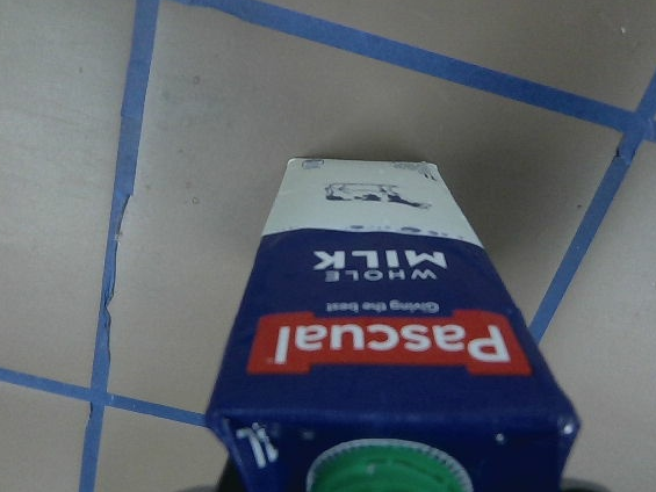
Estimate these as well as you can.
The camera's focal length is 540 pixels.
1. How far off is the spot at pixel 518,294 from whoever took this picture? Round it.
It's 0.29 m away.
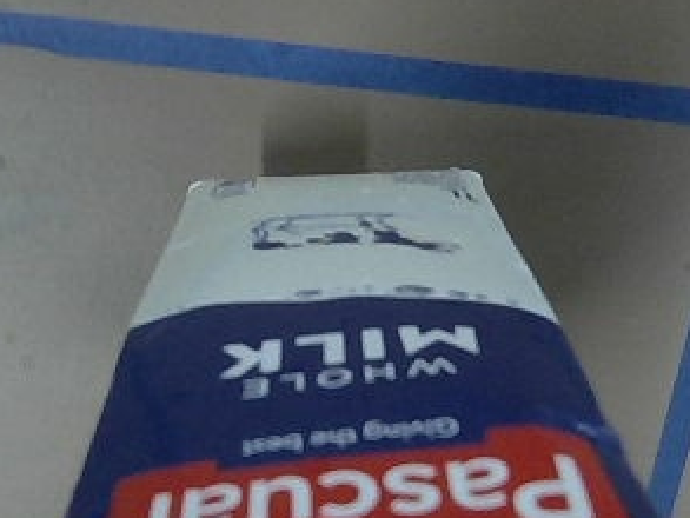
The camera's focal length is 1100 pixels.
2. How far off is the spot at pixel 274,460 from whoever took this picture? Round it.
It's 0.13 m away.
